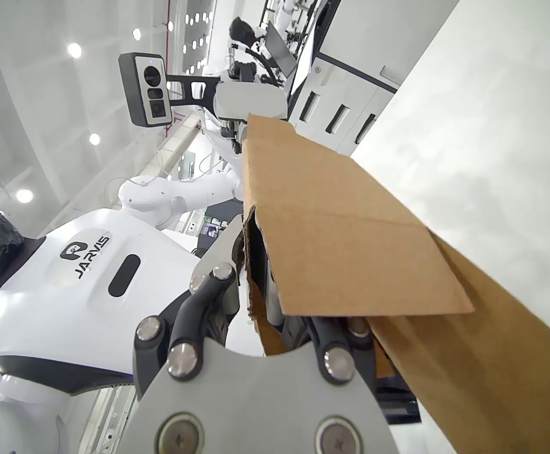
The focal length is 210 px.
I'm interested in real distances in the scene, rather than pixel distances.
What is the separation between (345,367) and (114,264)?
14.01 inches

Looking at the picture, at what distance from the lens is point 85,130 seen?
11.887ft

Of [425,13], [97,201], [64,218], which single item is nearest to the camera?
[425,13]

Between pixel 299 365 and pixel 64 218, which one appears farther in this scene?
pixel 64 218

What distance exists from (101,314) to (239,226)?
0.928 ft

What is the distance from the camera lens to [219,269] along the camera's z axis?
87 mm

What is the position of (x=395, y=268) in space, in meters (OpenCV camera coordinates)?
(0.048, 0.017, 0.086)

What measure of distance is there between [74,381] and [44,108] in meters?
4.75

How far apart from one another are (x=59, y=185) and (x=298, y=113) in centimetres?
475.6

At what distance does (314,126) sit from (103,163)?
207.37 inches

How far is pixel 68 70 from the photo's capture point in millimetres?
2993

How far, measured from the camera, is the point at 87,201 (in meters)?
4.02

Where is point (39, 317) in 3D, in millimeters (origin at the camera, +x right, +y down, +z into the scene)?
(-304, 118, 234)

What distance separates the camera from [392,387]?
71.9cm

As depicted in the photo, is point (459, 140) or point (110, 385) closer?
point (110, 385)

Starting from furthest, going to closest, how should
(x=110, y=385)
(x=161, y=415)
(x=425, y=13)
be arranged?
(x=425, y=13) > (x=110, y=385) > (x=161, y=415)

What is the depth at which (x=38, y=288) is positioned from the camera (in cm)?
24.7

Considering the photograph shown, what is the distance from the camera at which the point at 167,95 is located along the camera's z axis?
8.28 inches

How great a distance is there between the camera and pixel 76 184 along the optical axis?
371.5 centimetres

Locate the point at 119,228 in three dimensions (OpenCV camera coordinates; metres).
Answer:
(-0.268, 0.004, 0.334)

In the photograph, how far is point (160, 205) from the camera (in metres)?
0.49

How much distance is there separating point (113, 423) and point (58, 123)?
573.9 cm
